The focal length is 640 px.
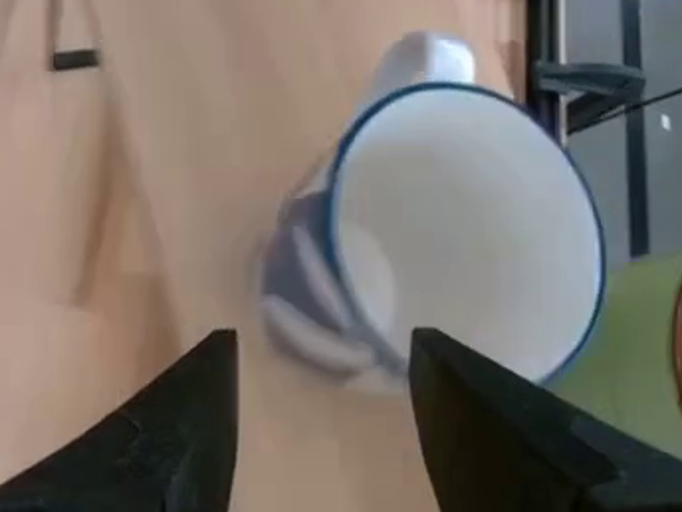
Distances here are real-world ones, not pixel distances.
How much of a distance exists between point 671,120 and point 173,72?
6.095 feet

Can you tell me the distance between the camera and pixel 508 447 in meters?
0.075

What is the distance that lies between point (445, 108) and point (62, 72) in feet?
0.959

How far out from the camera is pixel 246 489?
0.242 meters

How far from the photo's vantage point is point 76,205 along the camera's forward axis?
0.373 m

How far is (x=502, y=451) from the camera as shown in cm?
7.7

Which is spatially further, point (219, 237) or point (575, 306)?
point (219, 237)

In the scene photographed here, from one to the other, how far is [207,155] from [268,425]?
11.1 centimetres

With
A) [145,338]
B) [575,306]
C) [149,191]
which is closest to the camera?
[575,306]

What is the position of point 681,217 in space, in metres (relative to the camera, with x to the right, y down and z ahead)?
(0.872, -0.101, 1.753)

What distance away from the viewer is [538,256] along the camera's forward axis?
0.640ft

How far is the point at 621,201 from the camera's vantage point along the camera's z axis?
168.7 centimetres

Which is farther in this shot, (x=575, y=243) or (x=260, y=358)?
(x=260, y=358)

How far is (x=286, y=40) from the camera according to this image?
28.7cm

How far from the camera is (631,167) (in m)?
1.726

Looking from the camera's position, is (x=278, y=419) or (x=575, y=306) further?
(x=278, y=419)

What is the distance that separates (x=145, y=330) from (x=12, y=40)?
0.199 metres

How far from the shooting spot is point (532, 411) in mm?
78

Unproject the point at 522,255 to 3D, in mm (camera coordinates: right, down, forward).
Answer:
(53, 0, 196)

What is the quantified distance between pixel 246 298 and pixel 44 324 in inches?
6.49

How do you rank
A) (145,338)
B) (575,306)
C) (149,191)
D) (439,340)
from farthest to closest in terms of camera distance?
(145,338), (149,191), (575,306), (439,340)

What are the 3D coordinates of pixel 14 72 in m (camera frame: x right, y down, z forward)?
(-0.201, -0.113, 0.374)

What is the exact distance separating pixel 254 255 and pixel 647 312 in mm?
142
